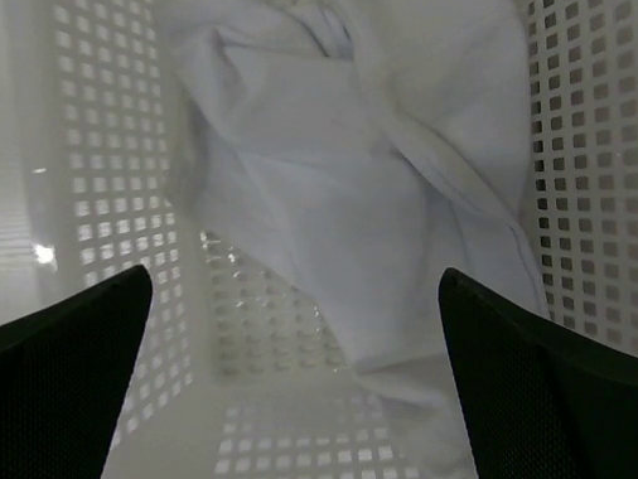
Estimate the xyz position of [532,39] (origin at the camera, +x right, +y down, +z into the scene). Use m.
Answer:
(0.123, -0.115, 0.278)

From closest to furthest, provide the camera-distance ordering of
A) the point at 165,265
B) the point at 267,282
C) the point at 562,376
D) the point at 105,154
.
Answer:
the point at 562,376 → the point at 105,154 → the point at 165,265 → the point at 267,282

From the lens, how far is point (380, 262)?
0.298m

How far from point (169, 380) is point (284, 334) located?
7.3 cm

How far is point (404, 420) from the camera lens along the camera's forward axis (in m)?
0.266

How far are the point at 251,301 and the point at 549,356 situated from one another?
23.7 cm

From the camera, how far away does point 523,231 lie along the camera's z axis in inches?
11.00

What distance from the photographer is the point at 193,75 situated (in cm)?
26.3

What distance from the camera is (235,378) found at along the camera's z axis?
0.311m

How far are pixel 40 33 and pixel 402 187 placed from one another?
191 mm

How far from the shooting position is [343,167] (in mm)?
278

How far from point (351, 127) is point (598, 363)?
0.685 ft

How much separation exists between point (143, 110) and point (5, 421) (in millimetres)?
204

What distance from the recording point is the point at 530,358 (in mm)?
88

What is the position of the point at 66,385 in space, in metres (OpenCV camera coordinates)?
(-0.051, 0.029, 0.100)

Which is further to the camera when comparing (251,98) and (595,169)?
(251,98)

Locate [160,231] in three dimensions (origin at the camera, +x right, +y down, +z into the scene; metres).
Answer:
(-0.087, -0.005, 0.270)

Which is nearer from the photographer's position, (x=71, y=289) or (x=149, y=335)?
(x=71, y=289)

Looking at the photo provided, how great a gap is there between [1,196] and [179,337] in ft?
0.471

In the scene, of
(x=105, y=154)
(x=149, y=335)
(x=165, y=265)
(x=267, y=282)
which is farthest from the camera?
(x=267, y=282)

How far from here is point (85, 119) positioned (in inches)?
8.49

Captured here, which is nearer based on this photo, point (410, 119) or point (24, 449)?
point (24, 449)

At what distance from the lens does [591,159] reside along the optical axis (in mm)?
241
